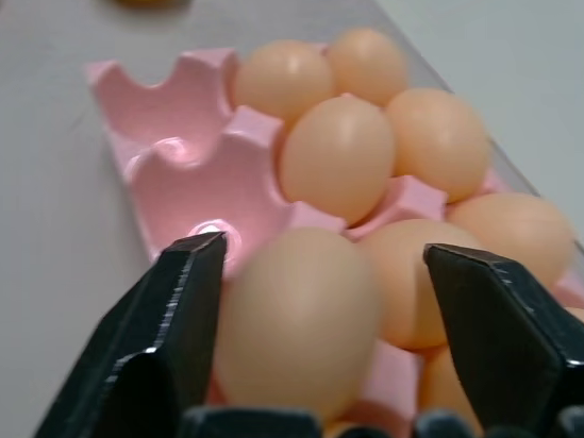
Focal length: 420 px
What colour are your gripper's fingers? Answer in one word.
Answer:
Black
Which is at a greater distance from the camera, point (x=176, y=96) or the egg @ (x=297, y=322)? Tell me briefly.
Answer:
Point (x=176, y=96), it's more distant.
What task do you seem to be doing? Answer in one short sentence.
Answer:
I seem to be picking up an egg from the carton or placing one in it.
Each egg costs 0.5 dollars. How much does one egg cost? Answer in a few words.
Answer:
0.5 dollars
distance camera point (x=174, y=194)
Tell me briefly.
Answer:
Looks like 13.5 cm.
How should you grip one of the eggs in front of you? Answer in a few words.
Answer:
Gently, with light, even pressure.
